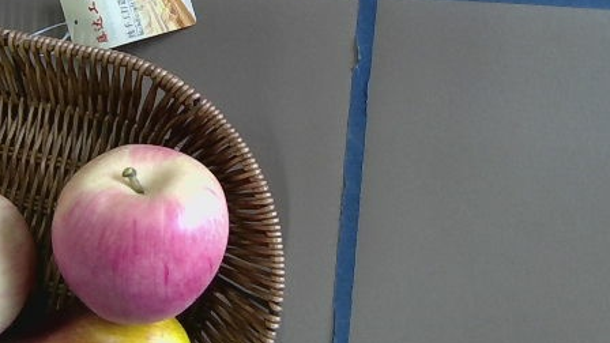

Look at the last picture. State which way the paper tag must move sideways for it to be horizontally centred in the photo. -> right
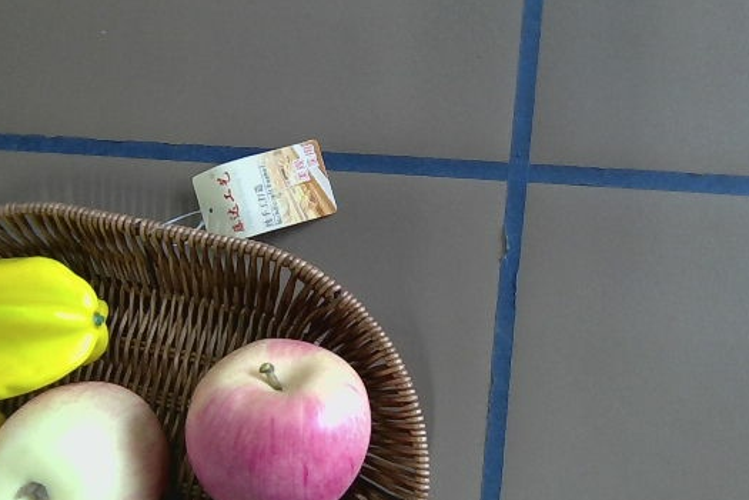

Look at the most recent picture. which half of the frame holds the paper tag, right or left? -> left
